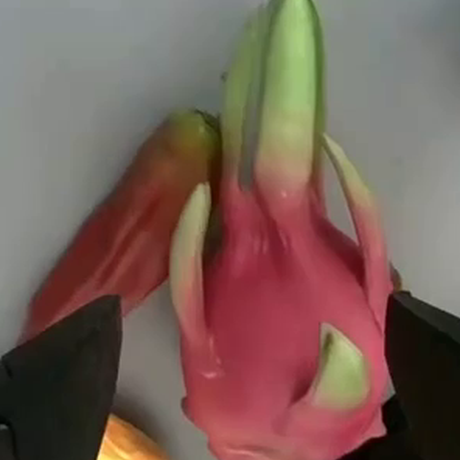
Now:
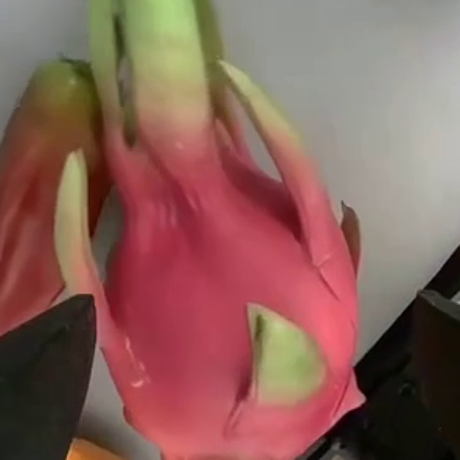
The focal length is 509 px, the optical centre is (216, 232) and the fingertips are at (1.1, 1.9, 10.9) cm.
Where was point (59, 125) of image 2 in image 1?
[184, 161]
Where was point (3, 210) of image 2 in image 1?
[126, 218]
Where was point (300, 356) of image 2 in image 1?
[353, 373]
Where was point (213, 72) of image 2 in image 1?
[316, 142]
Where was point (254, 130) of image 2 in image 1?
[342, 192]
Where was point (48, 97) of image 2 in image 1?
[180, 138]
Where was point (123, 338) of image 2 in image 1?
[208, 334]
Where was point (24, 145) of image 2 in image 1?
[151, 172]
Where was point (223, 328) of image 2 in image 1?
[292, 342]
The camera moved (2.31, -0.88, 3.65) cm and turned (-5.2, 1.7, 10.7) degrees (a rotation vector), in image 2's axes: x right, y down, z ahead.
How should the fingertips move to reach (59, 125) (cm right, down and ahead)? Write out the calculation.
In image 1: (184, 161)
Lens distortion: small
With the camera's turn undone = (184, 161) rotated by (5.2, -1.7, -10.7) degrees = (151, 122)
Shift in x = 151 - 59 = 92 px
Pixels from centre = 151 - 216 = -65 px
Depth = (focal length × move right - pixels from centre × move ahead) / shift = (509 × 2.31 - (-65) × 3.65) / 92 = (1175.79 - (-237.25)) / 92 = 1413.04 / 92 = 15.4 cm
Right of the camera = (x - centre x) × depth / focal length = (59 - 216) × 15.4 / 509 = -4.8 cm
Down from the camera = (y - centre y) × depth / focal length = (125 - 232) × 15.4 / 509 = -3.2 cm
Offset = (right, down, depth) - fingertips = (-4.8, -3.2, 15.4) - (1.1, 1.9, 10.9) = (-5.9, -5.1, 4.5) cm
If I closed now, would that point be between the fingertips? no
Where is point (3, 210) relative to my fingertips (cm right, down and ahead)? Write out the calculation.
In image 1: (126, 218)
Lens distortion: small
With the camera's turn undone = (126, 218) rotated by (5.2, -1.7, -10.7) degrees = (105, 190)
Shift in x = 105 - 3 = 102 px
Pixels from centre = 105 - 216 = -111 px
Depth = (focal length × move right - pixels from centre × move ahead) / shift = (509 × 2.31 - (-111) × 3.65) / 102 = (1175.79 - (-405.15)) / 102 = 1580.94 / 102 = 15.5 cm
Right of the camera = (x - centre x) × depth / focal length = (3 - 216) × 15.5 / 509 = -6.5 cm
Down from the camera = (y - centre y) × depth / focal length = (210 - 232) × 15.5 / 509 = -0.7 cm
Offset = (right, down, depth) - fingertips = (-6.5, -0.7, 15.5) - (1.1, 1.9, 10.9) = (-7.6, -2.6, 4.6) cm
If I closed now, would that point be between the fingertips? no
